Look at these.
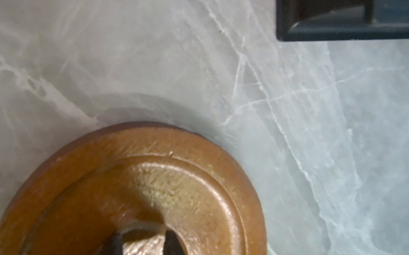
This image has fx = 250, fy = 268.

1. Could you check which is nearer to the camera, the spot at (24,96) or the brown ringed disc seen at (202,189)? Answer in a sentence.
The spot at (24,96) is closer to the camera.
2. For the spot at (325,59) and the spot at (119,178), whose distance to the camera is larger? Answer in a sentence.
The farther one is the spot at (325,59).
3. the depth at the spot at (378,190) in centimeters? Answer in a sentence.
The depth is 17.3 centimeters.
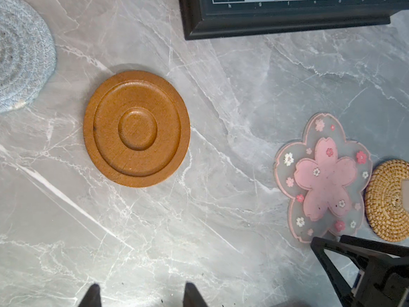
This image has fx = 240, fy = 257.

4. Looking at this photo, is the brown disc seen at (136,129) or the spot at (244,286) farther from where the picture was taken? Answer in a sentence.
The spot at (244,286) sits farther back.
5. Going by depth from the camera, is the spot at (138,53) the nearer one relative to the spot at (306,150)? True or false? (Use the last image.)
true
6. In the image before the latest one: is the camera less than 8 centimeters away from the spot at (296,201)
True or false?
false
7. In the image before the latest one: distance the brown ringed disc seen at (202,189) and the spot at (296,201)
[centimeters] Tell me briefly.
Around 6.2 centimeters.
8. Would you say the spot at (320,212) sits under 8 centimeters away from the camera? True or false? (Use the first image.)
false
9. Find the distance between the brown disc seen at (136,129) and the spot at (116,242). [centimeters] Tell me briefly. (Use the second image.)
~11.0 centimeters
